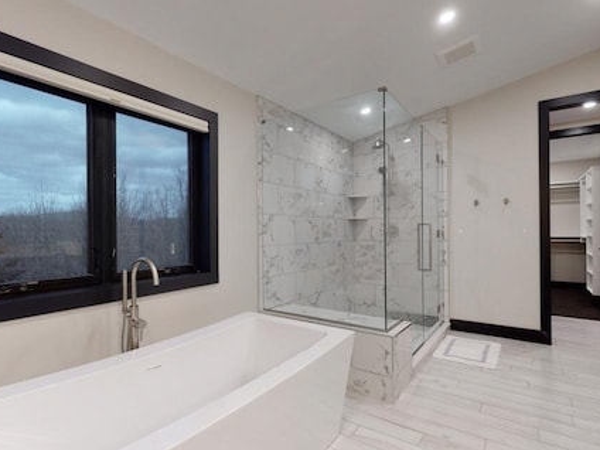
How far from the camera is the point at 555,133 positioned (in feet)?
14.7

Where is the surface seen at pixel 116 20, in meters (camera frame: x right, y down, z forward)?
(-1.07, -1.18, 1.89)

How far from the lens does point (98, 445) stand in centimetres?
144

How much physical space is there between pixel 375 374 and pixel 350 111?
239 cm

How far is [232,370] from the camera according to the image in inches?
84.6

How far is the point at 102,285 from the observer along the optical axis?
6.29ft

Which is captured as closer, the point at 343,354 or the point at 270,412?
the point at 270,412

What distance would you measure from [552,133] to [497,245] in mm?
1766

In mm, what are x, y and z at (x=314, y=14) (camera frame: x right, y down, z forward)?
(81, -1323, 2164)

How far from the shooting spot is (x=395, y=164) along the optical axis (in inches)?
137

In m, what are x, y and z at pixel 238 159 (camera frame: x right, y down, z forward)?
(-0.53, -0.55, 2.80)

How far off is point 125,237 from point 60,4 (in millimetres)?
1296

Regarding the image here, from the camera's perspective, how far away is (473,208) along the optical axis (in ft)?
13.4

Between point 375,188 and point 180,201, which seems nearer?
point 180,201

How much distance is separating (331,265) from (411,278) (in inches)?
33.1

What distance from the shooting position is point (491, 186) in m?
3.99

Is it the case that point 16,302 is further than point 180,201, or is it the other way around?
point 180,201

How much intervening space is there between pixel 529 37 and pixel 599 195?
3.26 metres

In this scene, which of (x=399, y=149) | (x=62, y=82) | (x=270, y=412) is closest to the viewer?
(x=270, y=412)

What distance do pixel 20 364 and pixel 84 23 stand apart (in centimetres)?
180

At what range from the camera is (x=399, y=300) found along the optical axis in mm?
3156

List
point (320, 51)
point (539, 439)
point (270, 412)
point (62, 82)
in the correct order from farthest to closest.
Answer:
point (320, 51) → point (539, 439) → point (62, 82) → point (270, 412)

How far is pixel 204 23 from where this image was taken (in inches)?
81.2
